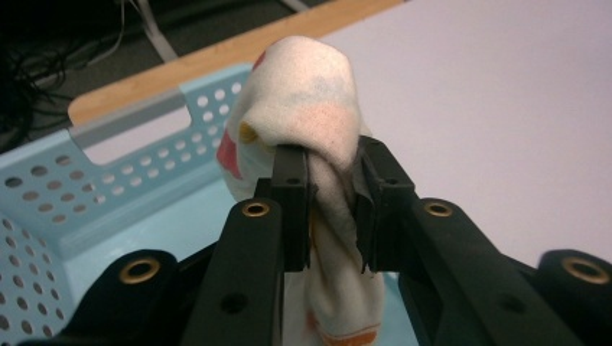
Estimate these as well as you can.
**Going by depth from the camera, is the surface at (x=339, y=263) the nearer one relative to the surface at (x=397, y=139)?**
Yes

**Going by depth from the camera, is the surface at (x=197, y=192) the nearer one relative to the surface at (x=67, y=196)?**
No

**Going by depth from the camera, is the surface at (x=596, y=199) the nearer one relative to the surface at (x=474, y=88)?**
Yes

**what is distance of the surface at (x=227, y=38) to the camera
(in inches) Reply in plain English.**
It's 65 inches away.

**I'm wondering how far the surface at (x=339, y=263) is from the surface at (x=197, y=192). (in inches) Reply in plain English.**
approx 9 inches

